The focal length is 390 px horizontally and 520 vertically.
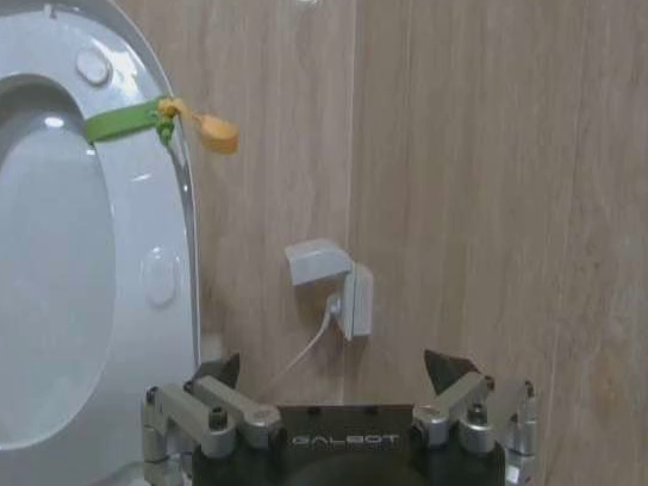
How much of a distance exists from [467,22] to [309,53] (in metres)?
0.43

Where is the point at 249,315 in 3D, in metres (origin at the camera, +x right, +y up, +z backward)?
(-0.162, -0.116, -0.833)

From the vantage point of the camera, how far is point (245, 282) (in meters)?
0.83

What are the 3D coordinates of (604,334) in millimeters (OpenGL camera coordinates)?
(209, -51, -288)

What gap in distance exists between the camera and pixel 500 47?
15.78 inches

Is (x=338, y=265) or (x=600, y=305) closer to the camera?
(x=600, y=305)

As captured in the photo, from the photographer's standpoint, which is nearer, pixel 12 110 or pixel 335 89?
pixel 12 110

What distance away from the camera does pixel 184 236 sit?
1.418 ft

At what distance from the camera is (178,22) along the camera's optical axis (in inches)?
29.63

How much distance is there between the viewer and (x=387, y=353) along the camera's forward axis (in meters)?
0.65

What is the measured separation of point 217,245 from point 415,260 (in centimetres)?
43.7

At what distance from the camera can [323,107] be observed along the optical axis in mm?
836

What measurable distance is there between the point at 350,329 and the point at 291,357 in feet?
0.59

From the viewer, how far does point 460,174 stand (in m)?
0.46

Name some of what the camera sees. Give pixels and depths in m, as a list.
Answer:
- white wall box [360,301]: 0.716 m

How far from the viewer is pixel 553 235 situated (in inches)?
13.18

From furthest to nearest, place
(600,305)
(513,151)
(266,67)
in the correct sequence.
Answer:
(266,67) > (513,151) > (600,305)

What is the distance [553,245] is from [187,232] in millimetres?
366
